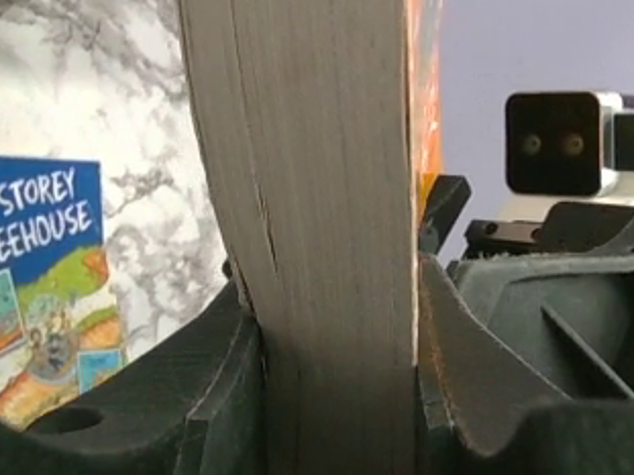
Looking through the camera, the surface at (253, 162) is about 95 millimetres away.
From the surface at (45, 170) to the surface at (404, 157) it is 411 millimetres.
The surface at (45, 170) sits 466 millimetres from the camera.
